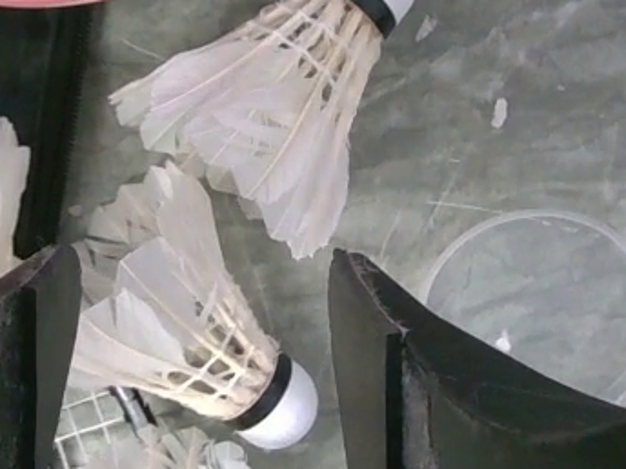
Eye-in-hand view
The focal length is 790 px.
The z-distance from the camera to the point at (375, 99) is 0.227 metres.
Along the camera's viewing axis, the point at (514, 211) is 0.225 metres out.
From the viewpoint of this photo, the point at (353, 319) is 0.114 metres away.
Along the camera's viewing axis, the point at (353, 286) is 0.119 metres out.
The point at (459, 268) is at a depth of 0.237 metres.
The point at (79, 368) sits 0.195 metres from the camera.
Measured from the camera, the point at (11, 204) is 0.196 metres away.
